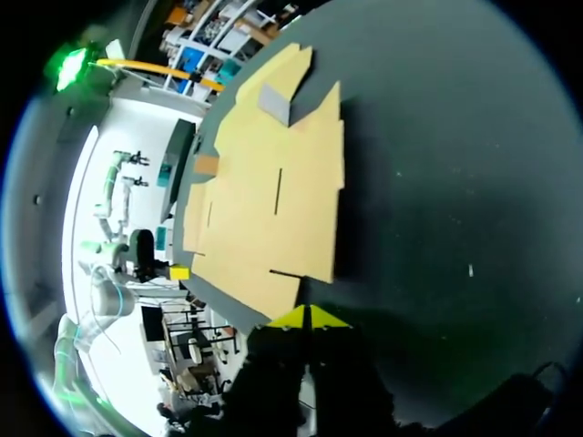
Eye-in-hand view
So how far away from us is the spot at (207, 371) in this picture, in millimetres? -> roughly 2031 millimetres
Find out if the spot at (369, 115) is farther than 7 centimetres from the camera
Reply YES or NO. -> YES
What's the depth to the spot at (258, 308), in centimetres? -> roughly 16 centimetres
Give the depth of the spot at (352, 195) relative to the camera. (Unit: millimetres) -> roughly 115 millimetres
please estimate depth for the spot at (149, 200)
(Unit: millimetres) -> roughly 2213 millimetres
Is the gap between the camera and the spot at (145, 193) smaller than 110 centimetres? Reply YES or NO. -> NO
